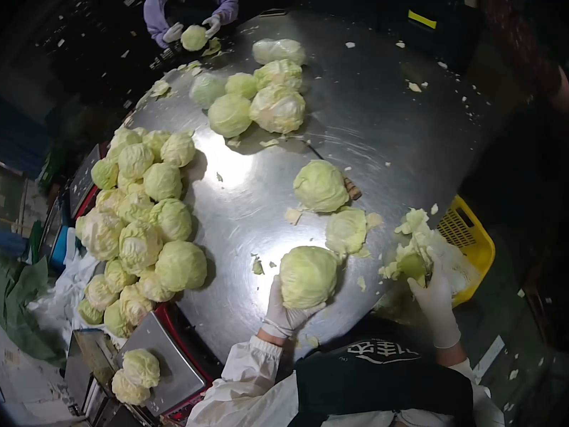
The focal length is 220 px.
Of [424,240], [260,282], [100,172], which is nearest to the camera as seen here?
[424,240]

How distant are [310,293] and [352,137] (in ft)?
1.45

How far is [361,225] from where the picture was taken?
464 millimetres

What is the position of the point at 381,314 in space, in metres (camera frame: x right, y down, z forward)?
(0.426, 0.439, 0.820)

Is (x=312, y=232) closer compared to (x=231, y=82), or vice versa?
(x=312, y=232)

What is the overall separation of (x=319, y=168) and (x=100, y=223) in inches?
21.49

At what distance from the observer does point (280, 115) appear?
1.711 feet

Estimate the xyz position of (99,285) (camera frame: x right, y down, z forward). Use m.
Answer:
(-0.649, 0.247, 0.528)

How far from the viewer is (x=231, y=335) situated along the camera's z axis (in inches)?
19.47

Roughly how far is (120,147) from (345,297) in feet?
2.64

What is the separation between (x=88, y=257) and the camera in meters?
0.73

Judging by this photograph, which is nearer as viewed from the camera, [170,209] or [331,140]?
[170,209]

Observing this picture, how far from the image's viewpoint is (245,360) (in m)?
0.32

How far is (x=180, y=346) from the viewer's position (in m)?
0.42

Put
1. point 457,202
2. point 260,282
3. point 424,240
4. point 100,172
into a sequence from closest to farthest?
point 424,240
point 260,282
point 100,172
point 457,202

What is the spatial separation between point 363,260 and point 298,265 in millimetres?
195

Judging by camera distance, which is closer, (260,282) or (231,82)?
(260,282)

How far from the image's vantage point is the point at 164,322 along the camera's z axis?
441 millimetres

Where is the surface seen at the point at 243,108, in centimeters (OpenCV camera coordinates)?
(-11.7, -29.9, 56.1)

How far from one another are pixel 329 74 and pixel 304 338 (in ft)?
2.79

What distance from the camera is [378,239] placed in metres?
0.47

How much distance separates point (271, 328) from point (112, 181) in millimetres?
714

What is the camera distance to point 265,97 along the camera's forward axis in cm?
50.7
